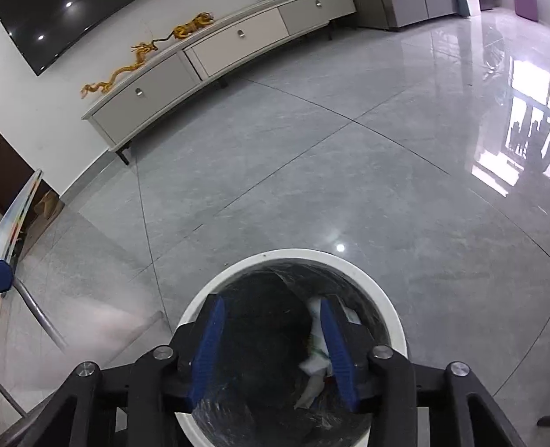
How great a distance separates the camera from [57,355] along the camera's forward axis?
0.70 m

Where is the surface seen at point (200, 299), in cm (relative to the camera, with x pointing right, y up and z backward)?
(-8.9, -9.0, -30.4)

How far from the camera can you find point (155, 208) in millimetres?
964

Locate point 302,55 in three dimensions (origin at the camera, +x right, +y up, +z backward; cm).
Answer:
(17.4, 105.1, -144.5)

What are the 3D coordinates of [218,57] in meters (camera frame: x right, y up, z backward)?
(-0.313, 0.928, -1.277)

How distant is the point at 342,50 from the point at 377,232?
1.29m

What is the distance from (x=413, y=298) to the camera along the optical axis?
463mm

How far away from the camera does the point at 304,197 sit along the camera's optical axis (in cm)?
72.1

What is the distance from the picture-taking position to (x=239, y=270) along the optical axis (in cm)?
31.1

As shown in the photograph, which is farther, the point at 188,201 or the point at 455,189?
the point at 188,201

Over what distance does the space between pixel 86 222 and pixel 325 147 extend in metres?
1.26

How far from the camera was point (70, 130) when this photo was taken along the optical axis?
4.234 feet

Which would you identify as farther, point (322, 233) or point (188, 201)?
point (188, 201)

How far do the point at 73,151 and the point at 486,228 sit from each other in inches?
82.28

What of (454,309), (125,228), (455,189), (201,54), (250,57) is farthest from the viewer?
(250,57)

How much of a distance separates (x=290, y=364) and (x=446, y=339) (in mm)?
292

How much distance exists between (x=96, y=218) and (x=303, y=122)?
1096 millimetres

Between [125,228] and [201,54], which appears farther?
[201,54]

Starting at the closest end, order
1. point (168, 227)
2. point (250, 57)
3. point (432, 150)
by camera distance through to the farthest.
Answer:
1. point (432, 150)
2. point (168, 227)
3. point (250, 57)

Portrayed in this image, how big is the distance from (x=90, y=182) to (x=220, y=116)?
1.08 m

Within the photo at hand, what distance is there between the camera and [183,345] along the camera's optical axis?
0.08 metres

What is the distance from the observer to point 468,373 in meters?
0.06

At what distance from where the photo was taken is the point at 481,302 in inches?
15.61
